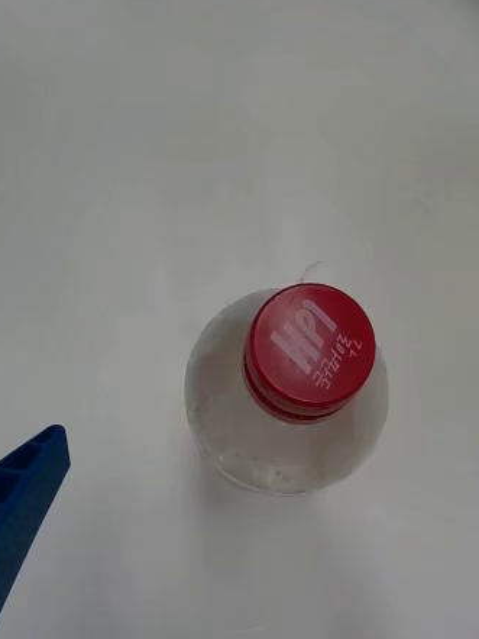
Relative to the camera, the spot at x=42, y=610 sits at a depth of 29 cm.
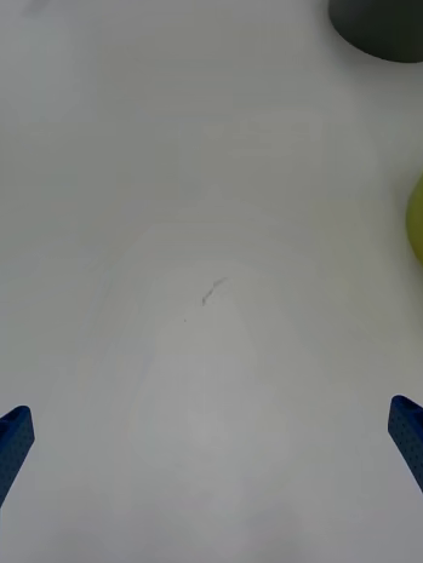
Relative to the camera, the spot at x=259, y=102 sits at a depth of 48 cm.
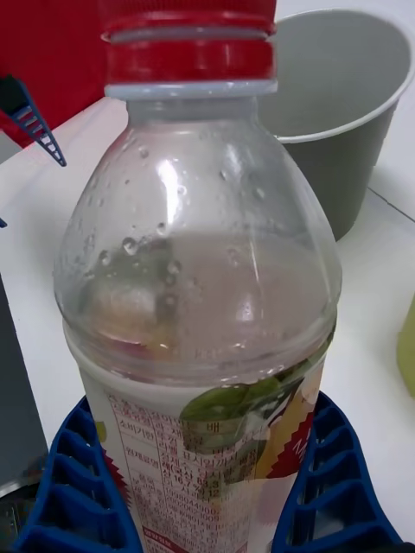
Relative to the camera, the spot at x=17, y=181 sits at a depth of 74 cm.
